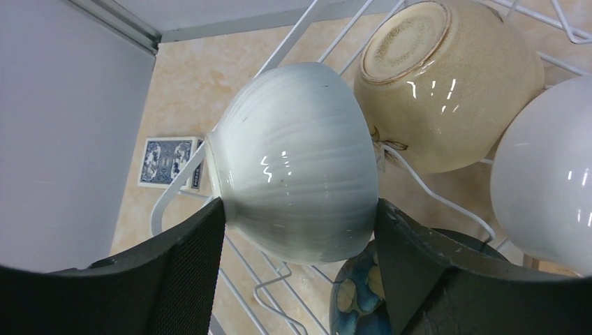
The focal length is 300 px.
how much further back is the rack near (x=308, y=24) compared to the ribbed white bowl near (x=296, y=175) 0.079 m
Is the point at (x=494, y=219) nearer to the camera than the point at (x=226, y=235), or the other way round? The point at (x=494, y=219)
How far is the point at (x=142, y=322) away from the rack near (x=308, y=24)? 0.200 m
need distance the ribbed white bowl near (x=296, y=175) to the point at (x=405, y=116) 0.085 m
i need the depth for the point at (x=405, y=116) 0.176 m
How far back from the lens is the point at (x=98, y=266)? 0.071 m
